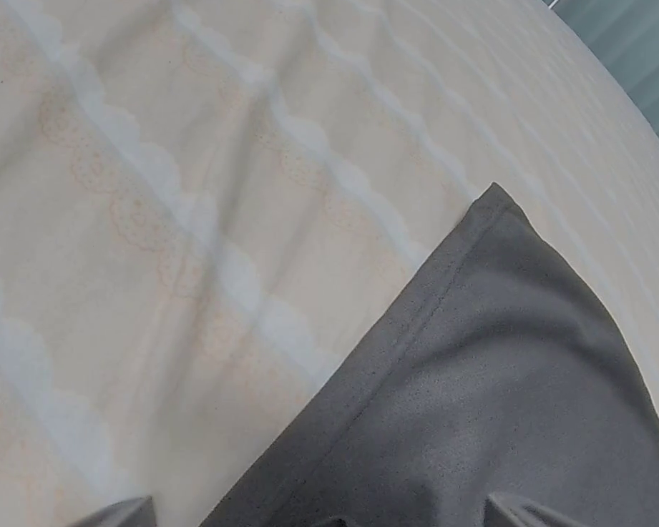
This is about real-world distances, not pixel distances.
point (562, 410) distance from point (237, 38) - 26.4 cm.
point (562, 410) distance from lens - 16.4 cm.
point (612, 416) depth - 18.4 cm.
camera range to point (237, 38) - 19.3 cm.
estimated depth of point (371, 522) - 10.2 cm.
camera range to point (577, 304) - 20.2 cm.
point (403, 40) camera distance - 27.6 cm.
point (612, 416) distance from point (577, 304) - 7.4 cm.
